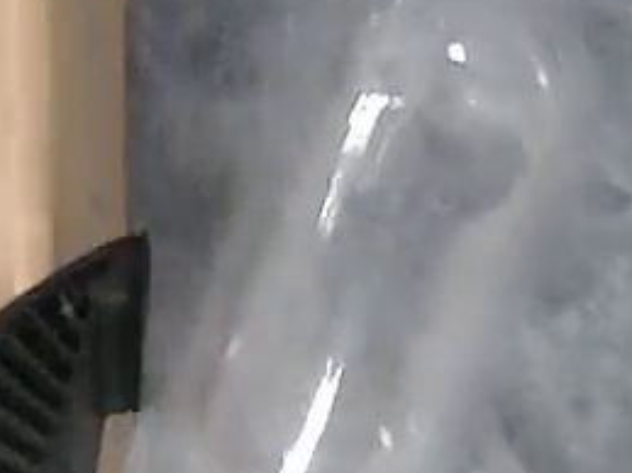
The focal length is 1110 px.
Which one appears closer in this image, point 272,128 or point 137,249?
point 137,249

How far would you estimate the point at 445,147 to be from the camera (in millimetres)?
180

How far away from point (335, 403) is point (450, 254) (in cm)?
3.2

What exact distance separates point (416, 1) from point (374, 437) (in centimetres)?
7.4

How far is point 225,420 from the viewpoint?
19.6cm

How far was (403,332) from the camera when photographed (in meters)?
0.189

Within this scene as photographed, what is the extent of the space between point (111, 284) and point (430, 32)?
7.8 cm

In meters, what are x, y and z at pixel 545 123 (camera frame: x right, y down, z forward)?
(0.036, -0.018, 0.178)

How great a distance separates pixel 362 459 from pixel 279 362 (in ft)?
0.072

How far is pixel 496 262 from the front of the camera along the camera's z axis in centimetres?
18.4

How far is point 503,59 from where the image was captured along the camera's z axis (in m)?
0.176

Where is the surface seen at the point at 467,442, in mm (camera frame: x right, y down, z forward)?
(25, 34, 194)

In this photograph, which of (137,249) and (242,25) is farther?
(242,25)

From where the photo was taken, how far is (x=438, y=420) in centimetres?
19.3

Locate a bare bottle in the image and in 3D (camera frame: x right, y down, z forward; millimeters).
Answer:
[445, 128], at (21, -17, 179)

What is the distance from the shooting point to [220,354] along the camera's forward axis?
0.193 m

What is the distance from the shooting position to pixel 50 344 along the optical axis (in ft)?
0.371
